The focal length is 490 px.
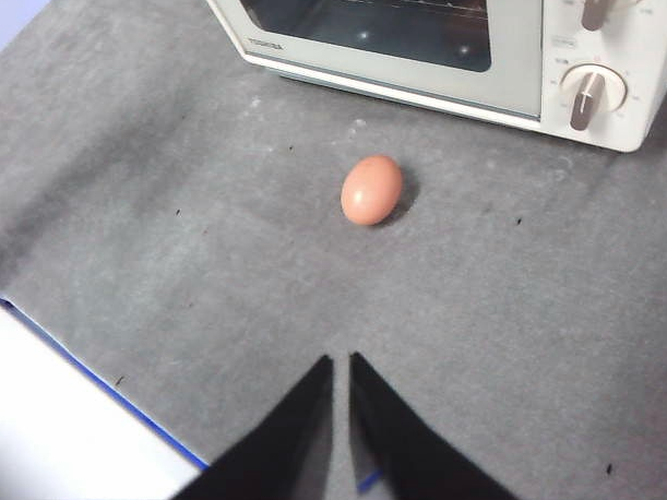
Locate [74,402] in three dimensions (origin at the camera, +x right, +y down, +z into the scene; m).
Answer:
(-0.210, 0.124, 0.404)

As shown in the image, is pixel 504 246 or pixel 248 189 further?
pixel 248 189

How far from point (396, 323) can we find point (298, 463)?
27.9 cm

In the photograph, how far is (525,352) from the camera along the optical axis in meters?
0.31

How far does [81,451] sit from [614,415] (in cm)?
37.3

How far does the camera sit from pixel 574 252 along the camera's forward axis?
1.083 ft

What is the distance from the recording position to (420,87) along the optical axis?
388 millimetres

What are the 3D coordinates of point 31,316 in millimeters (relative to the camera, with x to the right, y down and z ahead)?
(-280, 61, 463)

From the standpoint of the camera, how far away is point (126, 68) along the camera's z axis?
606mm

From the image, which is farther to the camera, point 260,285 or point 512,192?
point 260,285

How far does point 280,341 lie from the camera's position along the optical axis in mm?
371

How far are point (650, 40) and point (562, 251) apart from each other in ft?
0.45

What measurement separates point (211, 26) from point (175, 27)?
0.06 metres

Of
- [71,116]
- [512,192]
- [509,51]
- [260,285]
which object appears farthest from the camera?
[71,116]

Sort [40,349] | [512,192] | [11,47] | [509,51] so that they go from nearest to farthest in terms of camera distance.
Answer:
[509,51] → [512,192] → [40,349] → [11,47]

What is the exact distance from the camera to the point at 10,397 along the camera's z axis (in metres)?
0.43

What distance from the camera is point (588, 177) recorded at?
0.35 m

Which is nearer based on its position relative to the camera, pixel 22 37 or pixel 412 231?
pixel 412 231

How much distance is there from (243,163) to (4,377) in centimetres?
28.5

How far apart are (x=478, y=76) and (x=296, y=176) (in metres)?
0.17

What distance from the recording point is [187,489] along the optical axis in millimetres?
69

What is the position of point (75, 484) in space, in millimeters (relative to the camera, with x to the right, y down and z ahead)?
(-192, 175, 370)

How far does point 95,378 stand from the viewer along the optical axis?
1.342 feet
